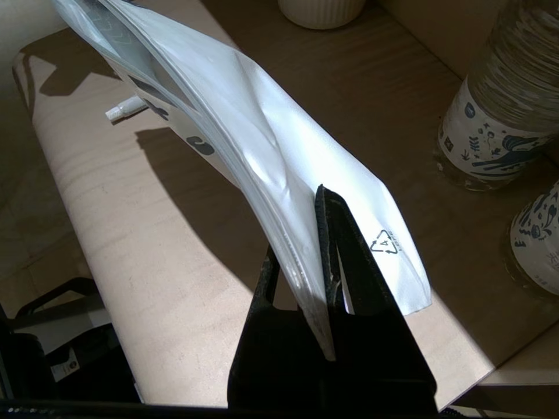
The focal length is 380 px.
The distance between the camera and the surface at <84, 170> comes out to 31.9 cm.
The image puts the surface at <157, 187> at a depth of 30.7 cm.
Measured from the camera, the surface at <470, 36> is 30.6 cm away.
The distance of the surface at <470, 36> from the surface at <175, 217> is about 27.8 cm.
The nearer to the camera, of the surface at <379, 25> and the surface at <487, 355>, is the surface at <487, 355>.
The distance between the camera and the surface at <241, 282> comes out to 27.0 cm.
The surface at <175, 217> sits 29.5 cm from the camera.
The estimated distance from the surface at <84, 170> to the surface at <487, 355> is 33.3 cm.
